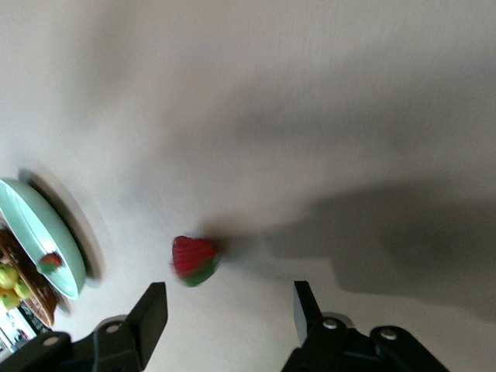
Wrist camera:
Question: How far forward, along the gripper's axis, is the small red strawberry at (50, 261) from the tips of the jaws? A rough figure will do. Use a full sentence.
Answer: The approach-axis offset between the TCP and the small red strawberry at (50, 261) is 27 centimetres.

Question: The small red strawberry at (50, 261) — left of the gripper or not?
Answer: Yes.

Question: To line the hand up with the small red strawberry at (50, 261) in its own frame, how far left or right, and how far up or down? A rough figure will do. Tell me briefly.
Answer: Go 28 centimetres to the left and 8 centimetres down.

